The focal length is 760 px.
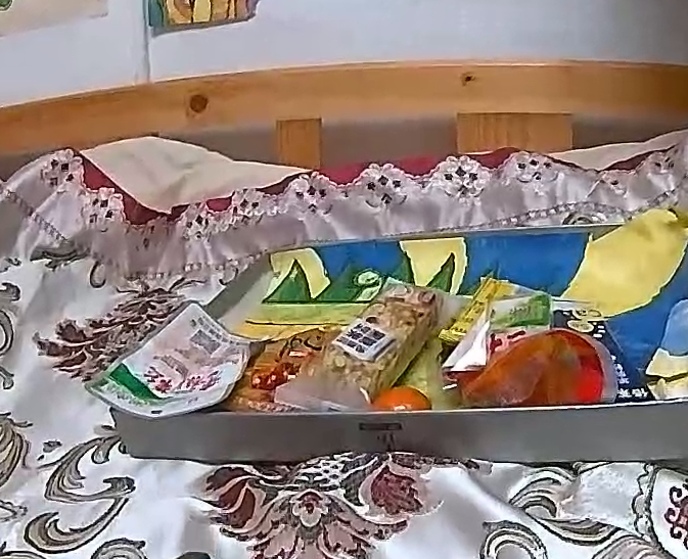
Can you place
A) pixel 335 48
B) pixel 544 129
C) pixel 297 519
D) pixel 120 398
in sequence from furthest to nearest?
pixel 335 48, pixel 544 129, pixel 120 398, pixel 297 519

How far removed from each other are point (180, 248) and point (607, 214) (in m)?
0.412

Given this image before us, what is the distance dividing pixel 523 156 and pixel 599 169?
3.16 inches

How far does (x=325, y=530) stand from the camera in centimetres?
32.7

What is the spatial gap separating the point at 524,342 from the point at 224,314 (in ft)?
0.902

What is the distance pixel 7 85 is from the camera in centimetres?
89.0

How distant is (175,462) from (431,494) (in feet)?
0.588

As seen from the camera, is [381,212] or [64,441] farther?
[381,212]

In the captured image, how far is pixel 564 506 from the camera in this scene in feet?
1.111

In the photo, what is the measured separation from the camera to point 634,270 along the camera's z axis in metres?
0.522

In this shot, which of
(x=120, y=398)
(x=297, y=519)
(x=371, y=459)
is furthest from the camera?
(x=120, y=398)

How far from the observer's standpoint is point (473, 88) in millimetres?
752

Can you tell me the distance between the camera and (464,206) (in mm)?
676

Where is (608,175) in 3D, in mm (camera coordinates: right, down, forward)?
(245, -102, 684)

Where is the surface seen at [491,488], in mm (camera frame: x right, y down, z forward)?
(70, 101, 355)

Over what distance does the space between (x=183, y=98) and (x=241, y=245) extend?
0.191 m

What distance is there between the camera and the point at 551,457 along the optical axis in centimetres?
36.1

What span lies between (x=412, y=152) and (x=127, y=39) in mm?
373

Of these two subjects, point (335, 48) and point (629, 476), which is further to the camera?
point (335, 48)

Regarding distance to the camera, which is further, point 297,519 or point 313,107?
point 313,107

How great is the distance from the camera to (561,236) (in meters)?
0.568

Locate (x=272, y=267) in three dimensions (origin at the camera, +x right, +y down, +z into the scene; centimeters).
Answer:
(-6.2, -1.1, 65.8)

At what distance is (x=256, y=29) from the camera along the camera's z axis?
2.730 ft
